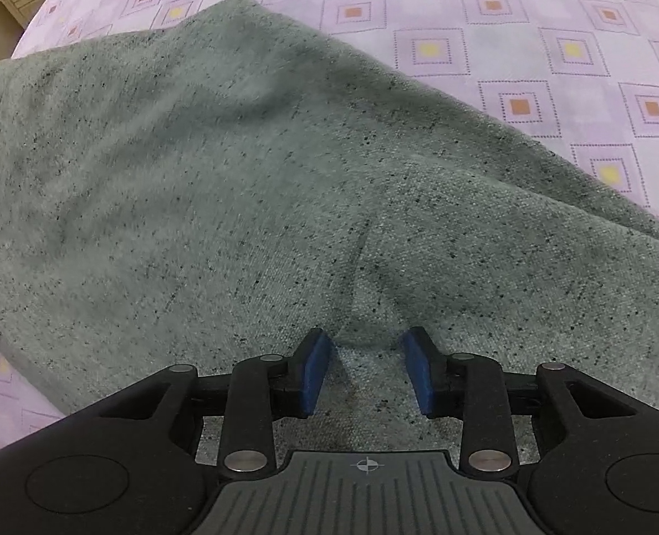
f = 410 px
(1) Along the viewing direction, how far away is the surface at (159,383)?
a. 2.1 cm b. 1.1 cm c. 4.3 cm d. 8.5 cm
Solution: d
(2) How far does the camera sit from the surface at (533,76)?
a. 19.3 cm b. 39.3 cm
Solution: a
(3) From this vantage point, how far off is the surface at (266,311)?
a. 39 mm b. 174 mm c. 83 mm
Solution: b
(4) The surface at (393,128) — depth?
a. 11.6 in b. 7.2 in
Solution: b
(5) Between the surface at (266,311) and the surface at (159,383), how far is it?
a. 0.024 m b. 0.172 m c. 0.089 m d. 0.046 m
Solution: c
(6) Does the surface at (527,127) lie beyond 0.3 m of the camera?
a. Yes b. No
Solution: b
